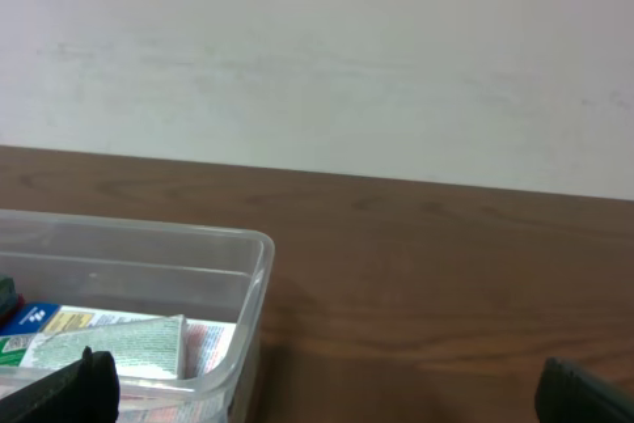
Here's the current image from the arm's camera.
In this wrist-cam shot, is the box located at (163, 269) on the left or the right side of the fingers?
Left
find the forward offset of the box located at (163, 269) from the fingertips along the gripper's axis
7.3 inches
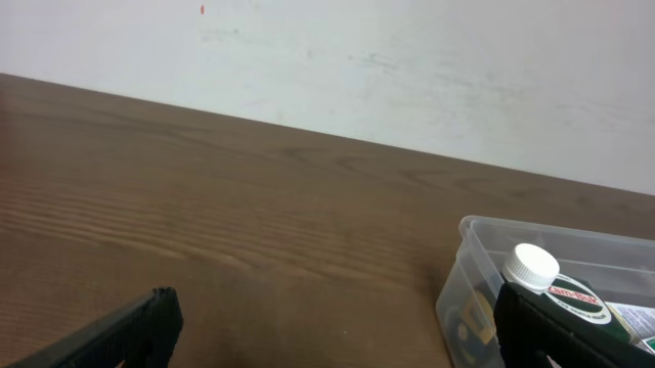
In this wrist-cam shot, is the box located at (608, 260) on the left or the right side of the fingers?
Right
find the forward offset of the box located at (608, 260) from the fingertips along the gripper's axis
7.1 inches
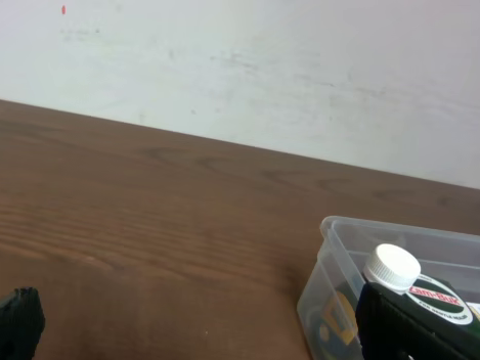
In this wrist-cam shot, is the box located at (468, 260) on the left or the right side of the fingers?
Right
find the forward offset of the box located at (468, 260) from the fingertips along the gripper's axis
7.0 inches
